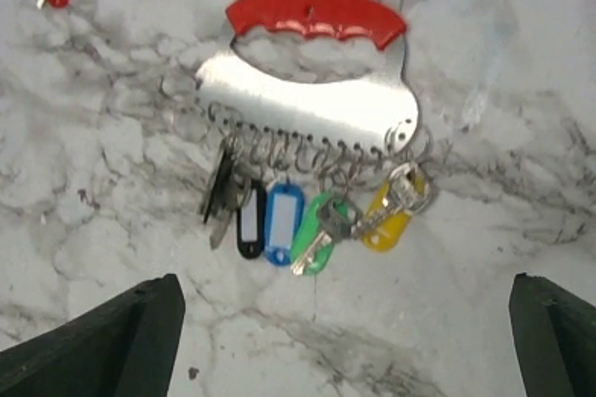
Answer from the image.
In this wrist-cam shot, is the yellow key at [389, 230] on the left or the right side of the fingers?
right
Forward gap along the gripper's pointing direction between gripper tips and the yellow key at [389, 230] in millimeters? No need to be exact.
118
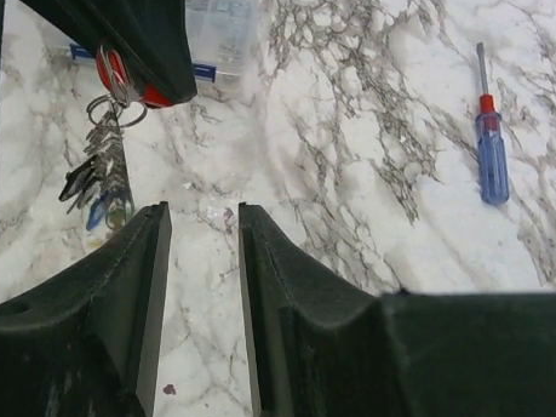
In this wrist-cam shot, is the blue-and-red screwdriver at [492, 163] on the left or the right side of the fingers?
right
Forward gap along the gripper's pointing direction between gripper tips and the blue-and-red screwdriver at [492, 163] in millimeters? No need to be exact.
207
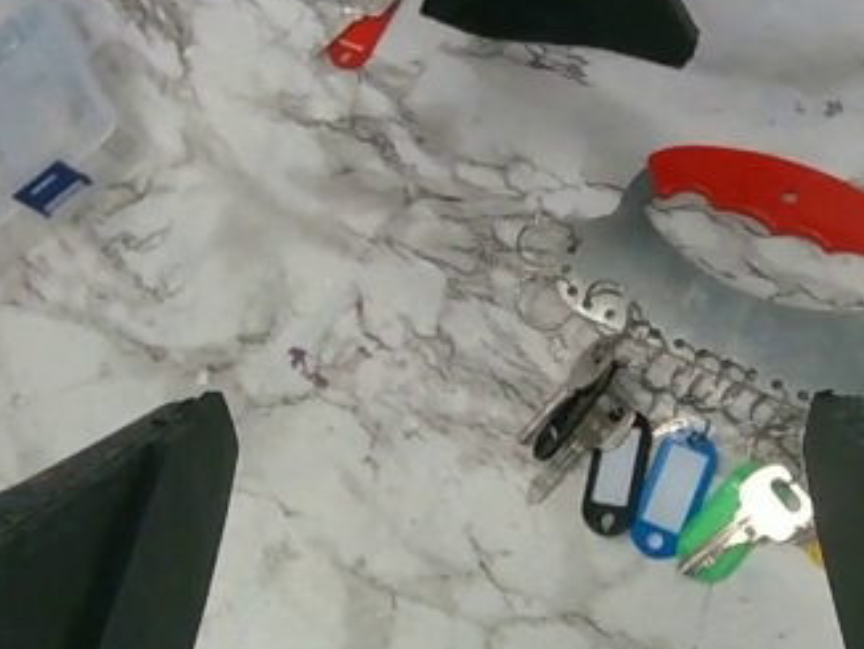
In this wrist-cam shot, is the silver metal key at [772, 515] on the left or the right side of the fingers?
right
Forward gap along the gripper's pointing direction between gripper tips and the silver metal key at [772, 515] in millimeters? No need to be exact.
97
